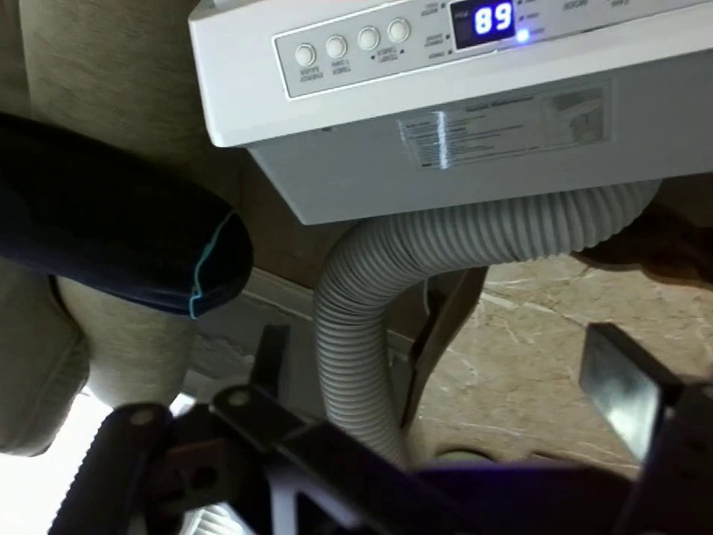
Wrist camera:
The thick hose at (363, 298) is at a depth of 857 millimetres.
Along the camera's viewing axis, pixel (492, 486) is 91 millimetres out.
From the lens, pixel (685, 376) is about 838 millimetres away.
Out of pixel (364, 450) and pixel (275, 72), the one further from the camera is pixel (275, 72).
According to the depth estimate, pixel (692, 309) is 771 millimetres from the camera.
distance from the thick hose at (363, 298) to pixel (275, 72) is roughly 483 millimetres
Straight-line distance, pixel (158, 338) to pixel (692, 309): 827 millimetres.
